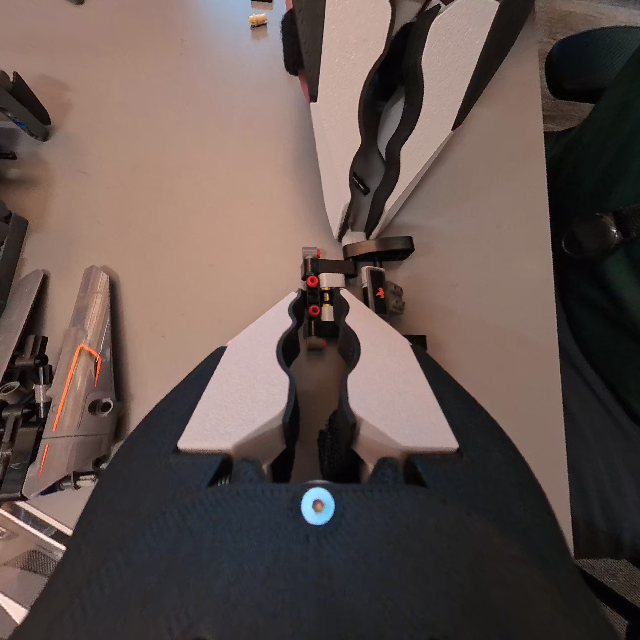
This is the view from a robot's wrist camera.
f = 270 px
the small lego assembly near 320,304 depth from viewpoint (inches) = 5.7
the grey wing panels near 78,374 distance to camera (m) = 0.126
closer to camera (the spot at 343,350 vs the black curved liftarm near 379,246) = spot at 343,350
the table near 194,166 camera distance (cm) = 16.9
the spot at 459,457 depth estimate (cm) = 6.1
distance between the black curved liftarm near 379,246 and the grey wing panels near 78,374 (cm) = 16.3
